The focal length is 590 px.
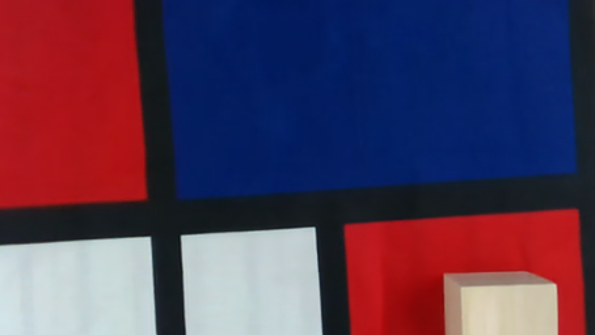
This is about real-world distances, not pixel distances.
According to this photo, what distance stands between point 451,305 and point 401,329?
46 mm

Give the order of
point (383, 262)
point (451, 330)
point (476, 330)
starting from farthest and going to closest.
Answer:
1. point (383, 262)
2. point (451, 330)
3. point (476, 330)

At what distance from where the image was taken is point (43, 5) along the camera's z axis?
44.5cm

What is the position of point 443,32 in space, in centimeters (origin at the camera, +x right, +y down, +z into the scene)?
(10.7, -9.9, 43.3)

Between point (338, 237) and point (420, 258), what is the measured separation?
0.06 metres

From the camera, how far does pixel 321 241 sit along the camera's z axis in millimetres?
429

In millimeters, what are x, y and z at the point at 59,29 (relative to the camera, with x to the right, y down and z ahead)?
(-170, -98, 444)

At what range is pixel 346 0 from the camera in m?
0.44

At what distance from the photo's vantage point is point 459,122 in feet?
1.41

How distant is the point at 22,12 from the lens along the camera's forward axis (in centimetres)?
44.5

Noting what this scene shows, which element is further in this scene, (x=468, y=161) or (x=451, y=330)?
(x=468, y=161)

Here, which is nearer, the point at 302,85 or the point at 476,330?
the point at 476,330

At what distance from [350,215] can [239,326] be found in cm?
11.5

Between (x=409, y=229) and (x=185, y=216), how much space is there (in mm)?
164

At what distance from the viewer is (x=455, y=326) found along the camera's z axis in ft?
1.26

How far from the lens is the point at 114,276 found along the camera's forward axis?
435mm

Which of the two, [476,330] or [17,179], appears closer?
[476,330]

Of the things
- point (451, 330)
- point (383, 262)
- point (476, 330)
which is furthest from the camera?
point (383, 262)

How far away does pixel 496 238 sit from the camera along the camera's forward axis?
1.391ft

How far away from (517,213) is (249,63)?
224 millimetres

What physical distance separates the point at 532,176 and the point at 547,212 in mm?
29

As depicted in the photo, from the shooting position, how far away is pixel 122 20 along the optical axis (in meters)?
0.44

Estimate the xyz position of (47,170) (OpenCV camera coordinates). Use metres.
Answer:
(-0.179, 0.003, 0.440)
